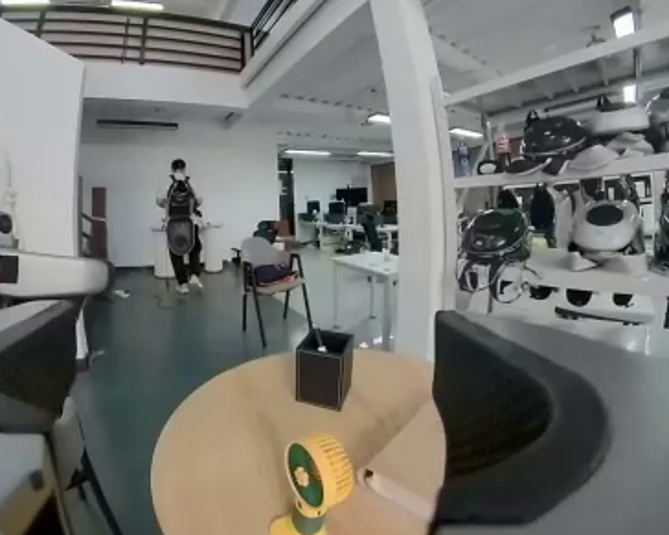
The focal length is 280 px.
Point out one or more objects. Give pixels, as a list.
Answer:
- fan (309, 495)

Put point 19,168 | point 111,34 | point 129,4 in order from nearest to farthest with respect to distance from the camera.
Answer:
point 19,168
point 111,34
point 129,4

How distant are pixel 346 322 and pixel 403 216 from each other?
1822 millimetres

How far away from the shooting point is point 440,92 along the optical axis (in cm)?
130.7

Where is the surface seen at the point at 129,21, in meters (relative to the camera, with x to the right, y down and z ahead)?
(-2.380, -2.966, 1.874)

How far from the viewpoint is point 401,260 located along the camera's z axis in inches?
64.74

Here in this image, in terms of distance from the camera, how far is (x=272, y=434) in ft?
1.52

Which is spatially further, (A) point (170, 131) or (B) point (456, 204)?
(A) point (170, 131)

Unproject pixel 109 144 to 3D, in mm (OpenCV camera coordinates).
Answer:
(-3242, -1660, 2883)

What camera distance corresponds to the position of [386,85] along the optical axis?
1.41m

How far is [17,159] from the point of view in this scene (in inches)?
33.28

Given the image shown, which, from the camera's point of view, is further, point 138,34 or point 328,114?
point 328,114

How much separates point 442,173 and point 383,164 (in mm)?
4944

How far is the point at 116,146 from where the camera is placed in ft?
9.72

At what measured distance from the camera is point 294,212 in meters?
5.14

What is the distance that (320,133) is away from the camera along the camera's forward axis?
5025 millimetres

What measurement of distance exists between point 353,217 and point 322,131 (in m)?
1.80

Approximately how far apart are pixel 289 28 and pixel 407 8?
1204 mm
